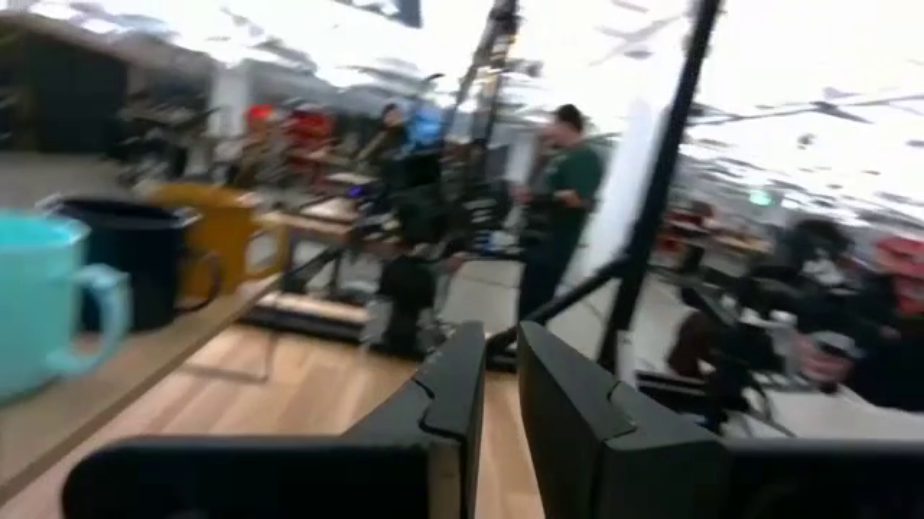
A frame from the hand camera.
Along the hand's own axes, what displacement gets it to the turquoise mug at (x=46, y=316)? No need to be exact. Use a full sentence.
It's 0.24 m to the left, 0.06 m down and 0.13 m forward.
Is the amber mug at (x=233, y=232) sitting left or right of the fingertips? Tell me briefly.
I'd say left.
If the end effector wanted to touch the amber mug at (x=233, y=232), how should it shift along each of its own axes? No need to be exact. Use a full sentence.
It's 0.25 m to the left, 0.08 m down and 0.36 m forward in the gripper's frame.
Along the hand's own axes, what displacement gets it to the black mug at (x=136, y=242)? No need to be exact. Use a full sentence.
It's 0.26 m to the left, 0.05 m down and 0.23 m forward.
